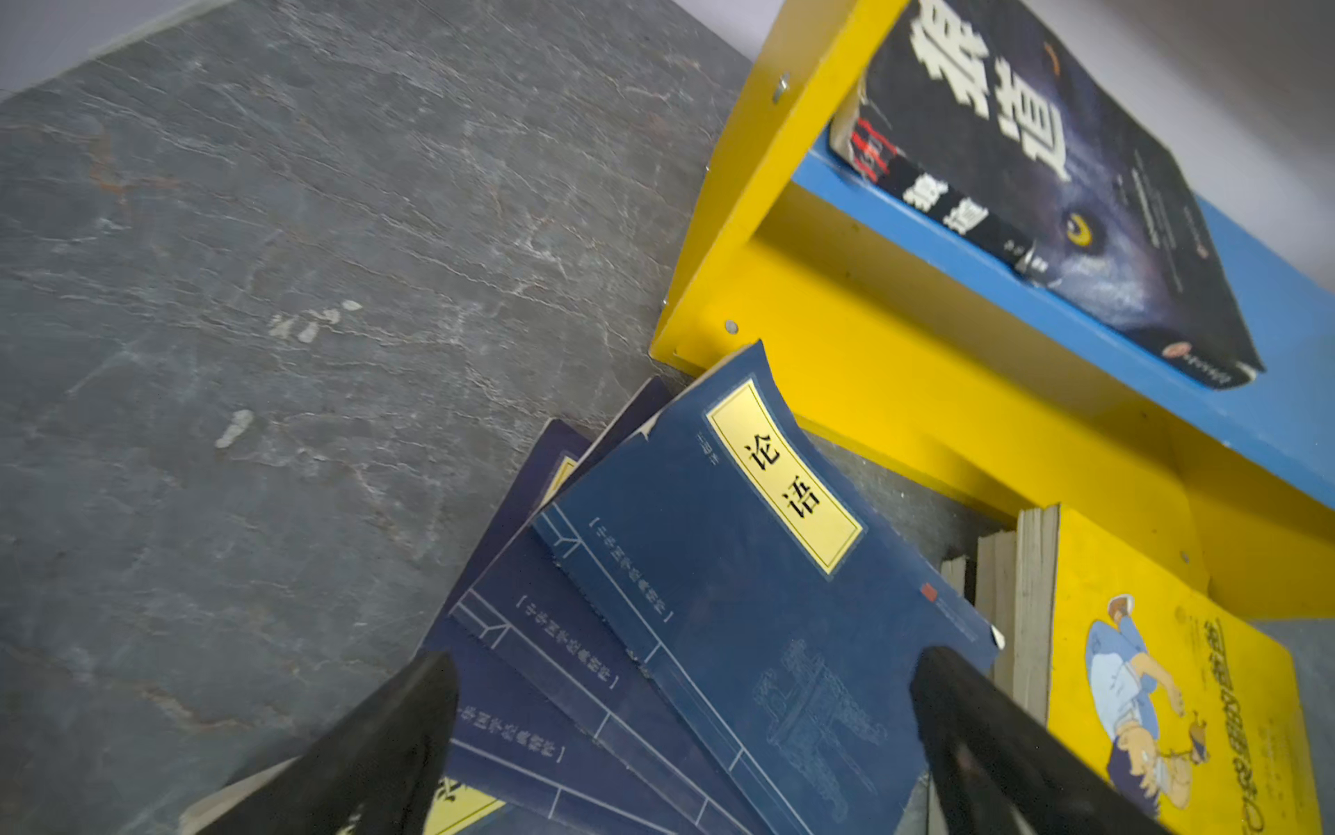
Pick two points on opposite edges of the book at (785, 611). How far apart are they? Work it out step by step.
Real size ~ 18.2 cm
Edges: (638, 430), (918, 774)
Apparent size = sqrt((918 - 638)**2 + (774 - 430)**2) = 444 px
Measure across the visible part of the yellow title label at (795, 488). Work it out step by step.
Real size ~ 9.0 cm
Edges: (726, 397), (844, 554)
Apparent size = sqrt((844 - 726)**2 + (554 - 397)**2) = 196 px
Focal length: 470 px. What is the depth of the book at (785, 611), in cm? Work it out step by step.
Depth = focal length * real size / apparent size = 470 * 18.2 / 444 = 19.3 cm
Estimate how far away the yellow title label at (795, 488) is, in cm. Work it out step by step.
Depth = focal length * real size / apparent size = 470 * 9.0 / 196 = 21.6 cm
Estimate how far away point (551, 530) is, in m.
0.181
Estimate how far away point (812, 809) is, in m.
0.181
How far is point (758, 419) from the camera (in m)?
0.234
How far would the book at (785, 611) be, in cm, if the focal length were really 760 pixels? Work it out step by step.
Depth = focal length * real size / apparent size = 760 * 18.2 / 444 = 31.2 cm
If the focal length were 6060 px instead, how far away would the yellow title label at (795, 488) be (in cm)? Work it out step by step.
Depth = focal length * real size / apparent size = 6060 * 9.0 / 196 = 278.3 cm
